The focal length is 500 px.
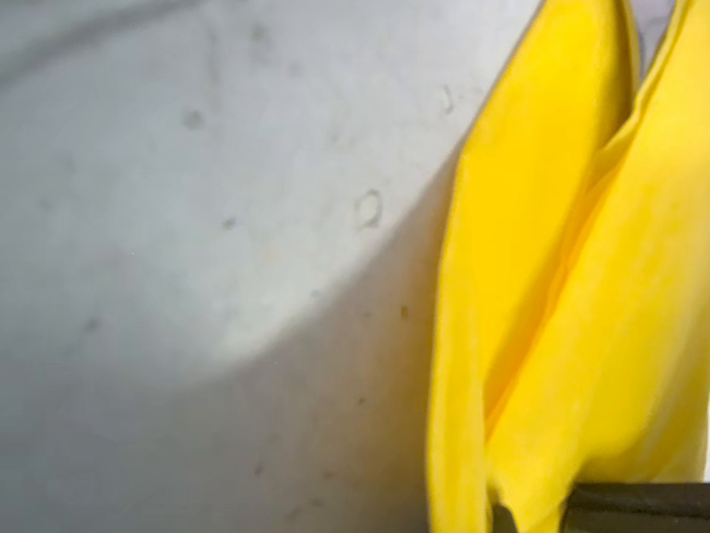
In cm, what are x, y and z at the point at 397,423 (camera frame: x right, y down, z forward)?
(0.7, 2.3, 7.8)

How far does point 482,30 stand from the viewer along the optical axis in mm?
63

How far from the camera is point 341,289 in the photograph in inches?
2.56

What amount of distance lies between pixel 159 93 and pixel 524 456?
0.08 meters

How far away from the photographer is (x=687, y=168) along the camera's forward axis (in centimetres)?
8.9

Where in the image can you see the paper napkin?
(592, 278)

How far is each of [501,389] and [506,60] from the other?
5.2 centimetres

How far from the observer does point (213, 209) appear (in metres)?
0.05

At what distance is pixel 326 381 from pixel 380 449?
17mm

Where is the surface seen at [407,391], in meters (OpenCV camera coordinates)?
(0.009, 0.018, 0.077)

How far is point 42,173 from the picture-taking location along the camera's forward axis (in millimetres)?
47

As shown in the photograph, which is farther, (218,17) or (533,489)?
(533,489)

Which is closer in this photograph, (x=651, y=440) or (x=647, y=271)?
(x=647, y=271)

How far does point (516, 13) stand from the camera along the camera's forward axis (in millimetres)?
66

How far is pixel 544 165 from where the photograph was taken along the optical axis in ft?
0.24

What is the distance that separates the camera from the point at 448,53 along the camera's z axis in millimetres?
62

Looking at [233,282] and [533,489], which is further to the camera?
[533,489]
